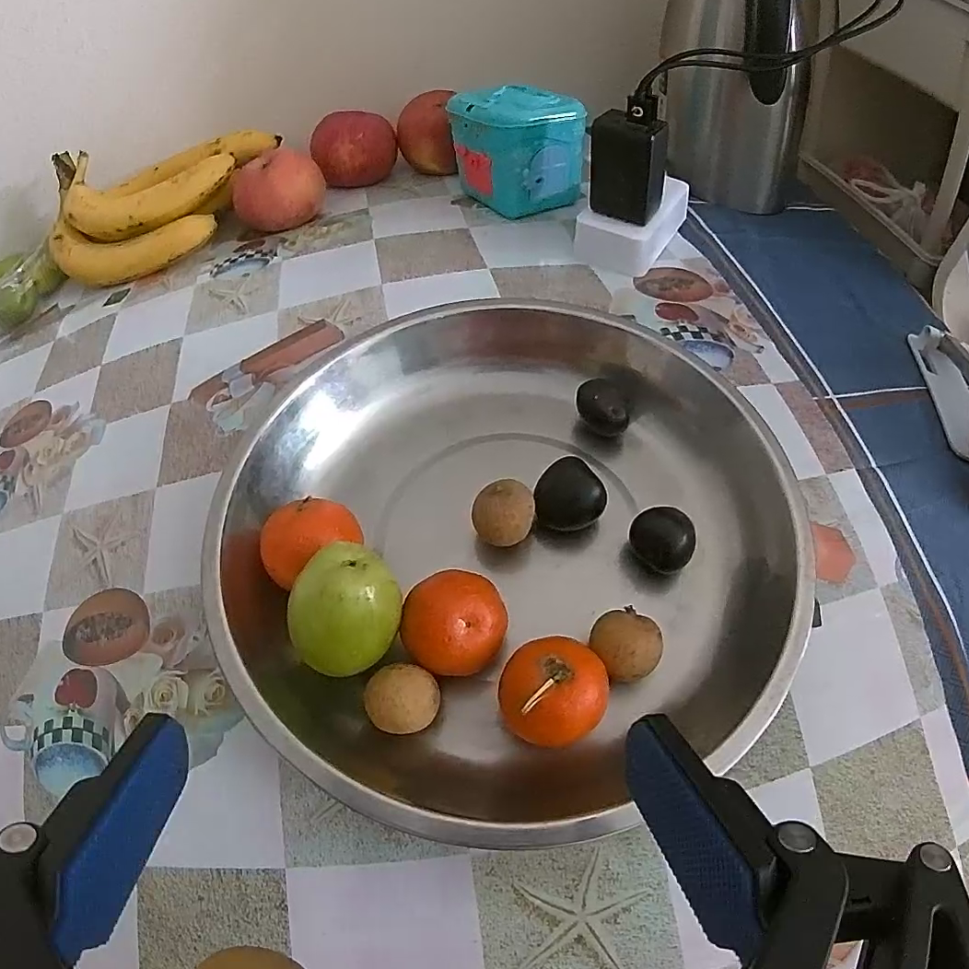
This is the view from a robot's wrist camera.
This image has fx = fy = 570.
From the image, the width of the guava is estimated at 4 cm.
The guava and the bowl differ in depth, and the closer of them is the guava.
